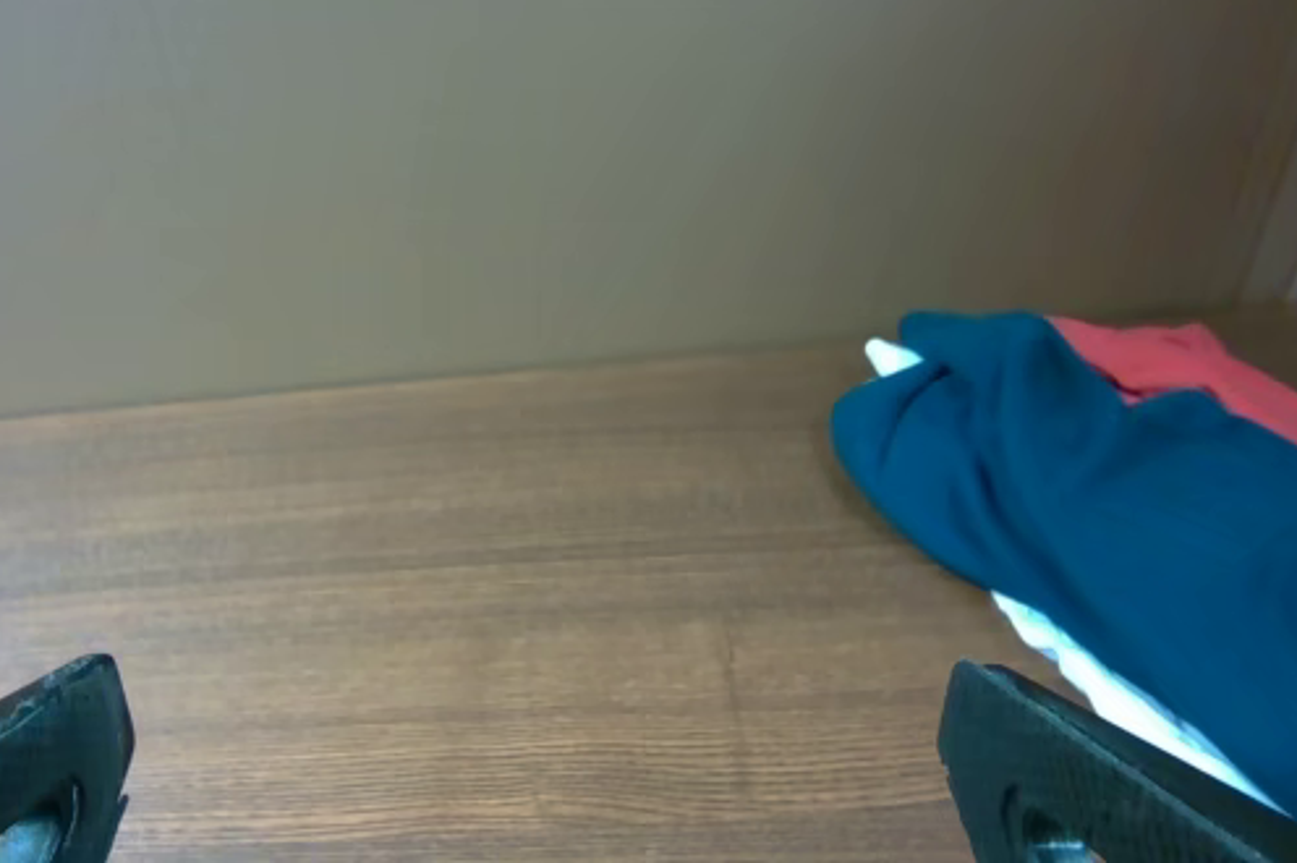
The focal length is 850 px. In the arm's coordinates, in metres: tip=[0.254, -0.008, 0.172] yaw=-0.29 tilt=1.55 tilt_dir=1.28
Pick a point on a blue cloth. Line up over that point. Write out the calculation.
Blue cloth: pixel (1198, 545)
Going straight down, the gripper lands: below the picture
Error right in the picture ≈ 0.231 m
Error up in the picture ≈ 0.191 m
Picture right, in the arm's axes = (cos(yaw), sin(yaw)) = (cos(-0.29), sin(-0.29)) = (0.958, -0.286)
Picture up, in the arm's axes = (-sin(yaw), cos(yaw)) = (0.286, 0.958)
Move = error right × picture right + error up × picture up = 0.231 × (0.958, -0.286) + 0.191 × (0.286, 0.958) = (0.276, 0.117) m
New position = tip + move = (0.254, -0.008) + (0.276, 0.117) = (0.530, 0.109) m
Distance to move = √(0.276² + 0.117²) = 0.300 m
Already lined up (within 0.02 m)? 0.300 ≥ 0.02, so no
